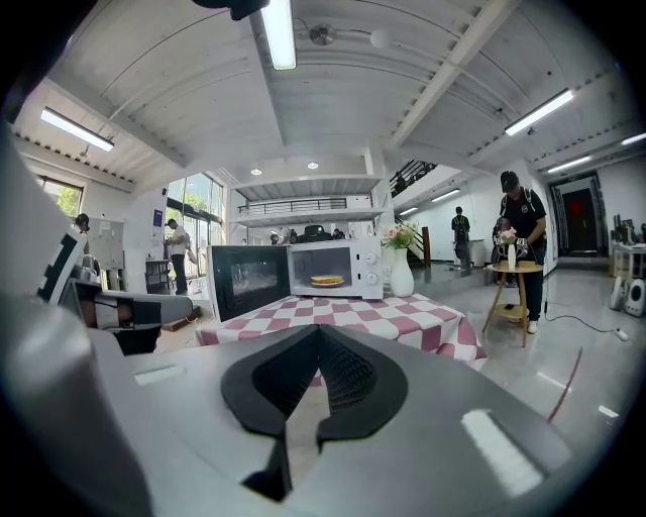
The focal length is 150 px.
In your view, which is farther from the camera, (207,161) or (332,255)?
(207,161)

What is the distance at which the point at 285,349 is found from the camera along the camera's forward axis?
0.238 feet

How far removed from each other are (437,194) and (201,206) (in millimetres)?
7964

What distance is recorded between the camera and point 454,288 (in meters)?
2.29

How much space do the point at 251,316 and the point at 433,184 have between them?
192.84 inches

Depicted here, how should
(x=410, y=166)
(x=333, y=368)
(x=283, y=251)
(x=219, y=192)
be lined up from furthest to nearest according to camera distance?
(x=219, y=192)
(x=410, y=166)
(x=283, y=251)
(x=333, y=368)

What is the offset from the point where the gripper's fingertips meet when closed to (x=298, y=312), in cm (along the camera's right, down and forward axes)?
(-7.9, 15.3, 40.3)

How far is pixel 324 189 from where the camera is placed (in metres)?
1.99

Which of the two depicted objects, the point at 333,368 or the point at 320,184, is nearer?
the point at 333,368

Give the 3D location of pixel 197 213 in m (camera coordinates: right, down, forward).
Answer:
(-4.368, -1.389, 4.358)

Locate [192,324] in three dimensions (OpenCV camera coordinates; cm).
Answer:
(-193.4, 105.6, 173.4)

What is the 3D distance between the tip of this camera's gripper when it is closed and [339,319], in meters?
0.36

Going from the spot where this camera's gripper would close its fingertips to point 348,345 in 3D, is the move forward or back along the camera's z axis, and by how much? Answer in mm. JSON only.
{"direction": "back", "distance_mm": 29}

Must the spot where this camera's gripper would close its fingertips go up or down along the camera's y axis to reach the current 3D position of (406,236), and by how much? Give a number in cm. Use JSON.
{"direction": "up", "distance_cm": 11.8}

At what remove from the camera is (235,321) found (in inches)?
16.80

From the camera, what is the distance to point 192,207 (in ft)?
13.66

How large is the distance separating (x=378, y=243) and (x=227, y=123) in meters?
2.59

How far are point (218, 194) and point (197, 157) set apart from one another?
142.24 inches

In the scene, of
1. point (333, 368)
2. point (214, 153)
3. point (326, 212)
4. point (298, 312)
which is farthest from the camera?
point (214, 153)

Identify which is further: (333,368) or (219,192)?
(219,192)

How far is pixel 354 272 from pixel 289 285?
0.993 ft

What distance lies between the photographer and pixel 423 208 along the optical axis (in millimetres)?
4711

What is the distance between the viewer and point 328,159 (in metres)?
3.74

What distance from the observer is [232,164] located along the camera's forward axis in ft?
7.22

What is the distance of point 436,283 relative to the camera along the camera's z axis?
2.49 m

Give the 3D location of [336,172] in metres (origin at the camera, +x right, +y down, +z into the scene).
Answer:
(0.387, -2.292, 4.005)

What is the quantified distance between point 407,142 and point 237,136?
2881mm
